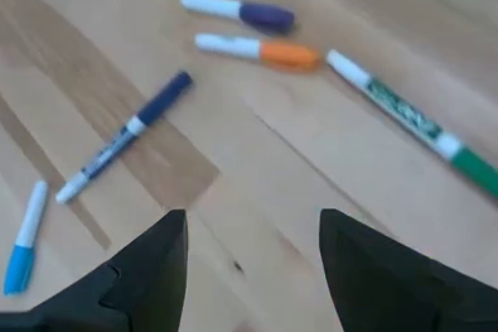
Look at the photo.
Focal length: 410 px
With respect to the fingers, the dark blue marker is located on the left.
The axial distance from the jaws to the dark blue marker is 182 mm.
